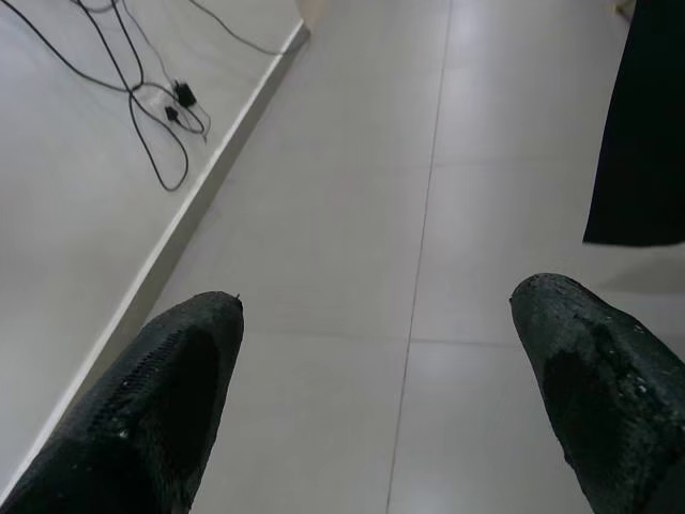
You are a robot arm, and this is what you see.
### How far is the spot at pixel (465, 330) from where the picture was taken (cm)?
About 85.1 cm

### The spot at pixel (160, 189) or the spot at pixel (598, 458), farther from camera?
The spot at pixel (160, 189)

### is the spot at pixel (578, 364) behind the spot at pixel (90, 96) depth-wise
(yes/no)
No

### closer to camera: the spot at pixel (538, 365) or the spot at pixel (166, 105)?
The spot at pixel (538, 365)

